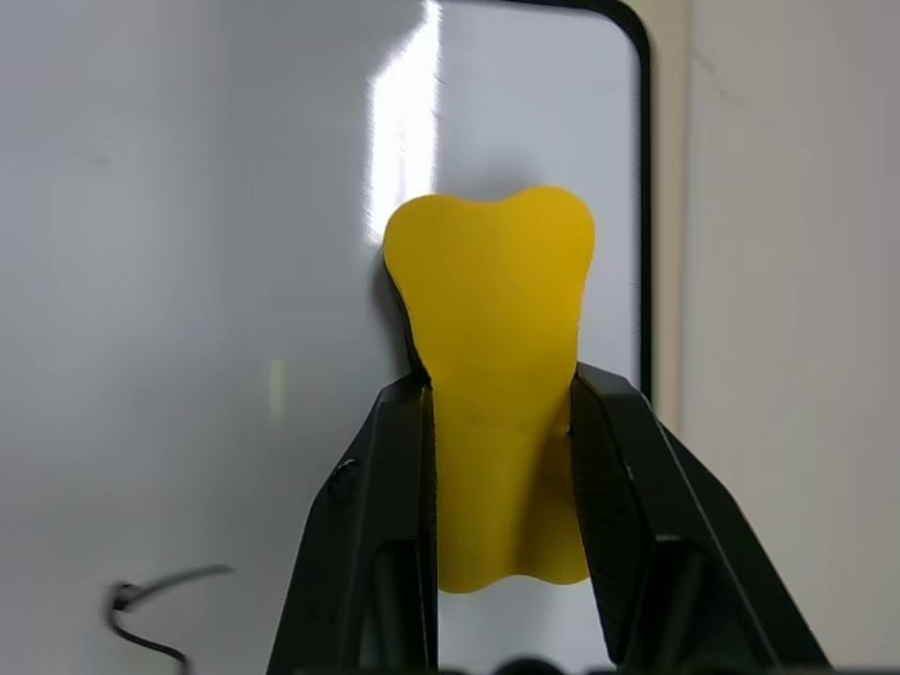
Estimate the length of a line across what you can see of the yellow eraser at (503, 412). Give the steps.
Actual size ≈ 6.3 cm
Opposite edges: (486, 203), (517, 574)
Apparent size = √((517 − 486)² + (574 − 203)²) = 372 px
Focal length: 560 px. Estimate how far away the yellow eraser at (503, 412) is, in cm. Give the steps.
Distance from the camera = focal length × actual size ÷ apparent size = 560 × 6.3 ÷ 372 = 9.5 cm
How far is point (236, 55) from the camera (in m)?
0.10
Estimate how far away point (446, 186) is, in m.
0.11
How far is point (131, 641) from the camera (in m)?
0.10
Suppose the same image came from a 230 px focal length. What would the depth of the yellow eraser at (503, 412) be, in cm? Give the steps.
Distance from the camera = focal length × actual size ÷ apparent size = 230 × 6.3 ÷ 372 = 3.9 cm
